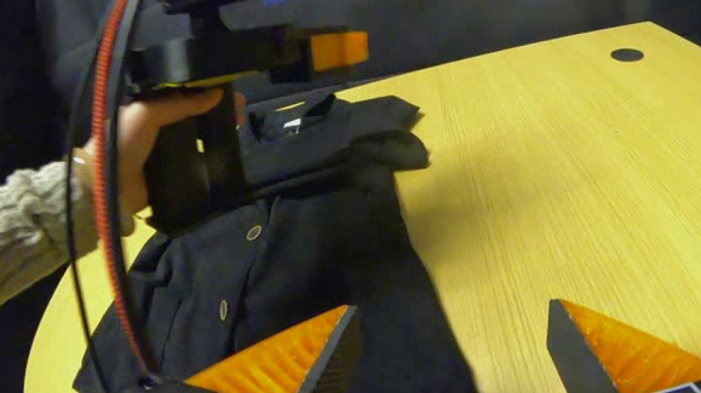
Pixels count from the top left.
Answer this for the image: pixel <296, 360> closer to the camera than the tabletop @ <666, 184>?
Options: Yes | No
Yes

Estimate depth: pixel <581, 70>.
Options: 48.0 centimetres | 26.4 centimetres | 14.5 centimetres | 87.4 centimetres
48.0 centimetres

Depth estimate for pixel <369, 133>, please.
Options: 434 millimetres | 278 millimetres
434 millimetres

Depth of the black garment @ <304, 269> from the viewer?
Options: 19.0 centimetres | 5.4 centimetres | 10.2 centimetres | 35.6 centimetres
35.6 centimetres

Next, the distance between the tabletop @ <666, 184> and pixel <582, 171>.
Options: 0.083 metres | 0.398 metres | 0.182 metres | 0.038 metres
0.083 metres

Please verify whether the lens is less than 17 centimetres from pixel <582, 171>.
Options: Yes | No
No

